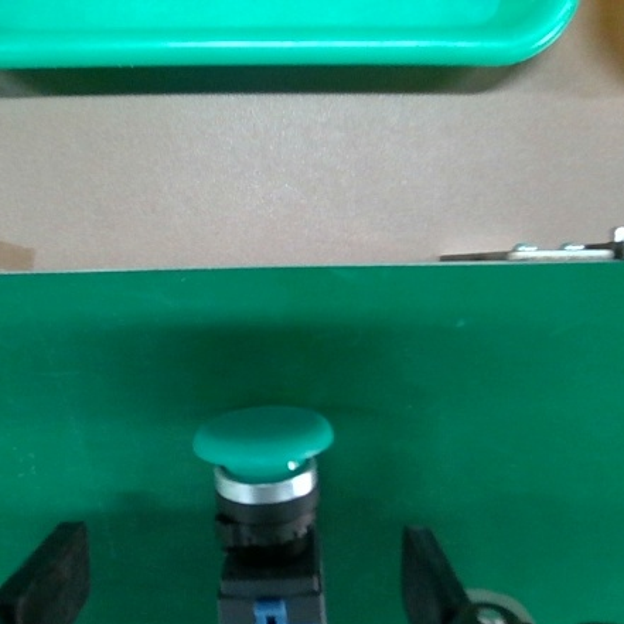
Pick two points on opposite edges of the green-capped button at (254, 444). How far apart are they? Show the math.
Real size ~ 3.7 cm
Endpoints: (194, 444), (330, 444)
Apparent size = 330 - 194 = 136 px
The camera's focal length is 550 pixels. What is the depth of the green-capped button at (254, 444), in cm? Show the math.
Depth = focal length * real size / apparent size = 550 * 3.7 / 136 = 15.0 cm
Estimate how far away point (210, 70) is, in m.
0.221
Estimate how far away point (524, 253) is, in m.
0.168
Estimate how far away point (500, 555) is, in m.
0.177
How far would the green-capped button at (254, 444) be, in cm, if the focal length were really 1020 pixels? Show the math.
Depth = focal length * real size / apparent size = 1020 * 3.7 / 136 = 27.8 cm
